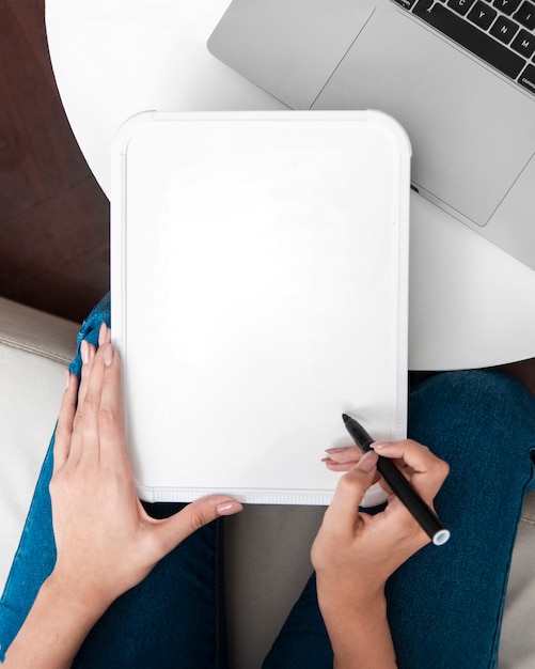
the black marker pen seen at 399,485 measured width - 1.2 centimetres
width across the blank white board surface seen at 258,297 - 21.3 centimetres
